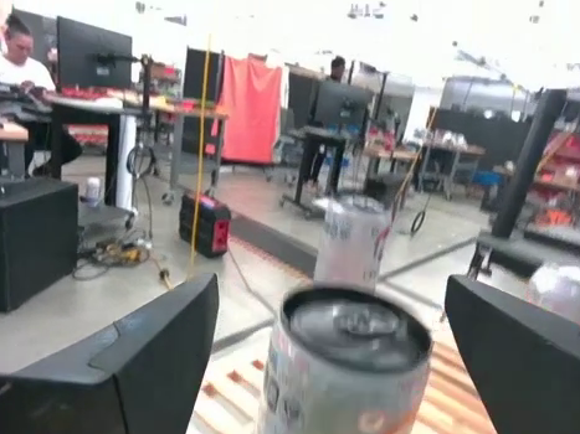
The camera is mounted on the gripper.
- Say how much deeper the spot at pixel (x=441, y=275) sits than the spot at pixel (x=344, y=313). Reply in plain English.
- About 11.0 feet further away.
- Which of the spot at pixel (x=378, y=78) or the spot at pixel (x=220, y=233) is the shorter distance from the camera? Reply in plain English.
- It's the spot at pixel (x=220, y=233).
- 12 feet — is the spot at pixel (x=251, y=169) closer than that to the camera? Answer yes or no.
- no
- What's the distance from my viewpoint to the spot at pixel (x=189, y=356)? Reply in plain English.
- The camera is 0.3 feet from the spot at pixel (x=189, y=356).
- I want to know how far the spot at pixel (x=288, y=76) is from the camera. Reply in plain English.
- Roughly 19.0 feet from the viewpoint.
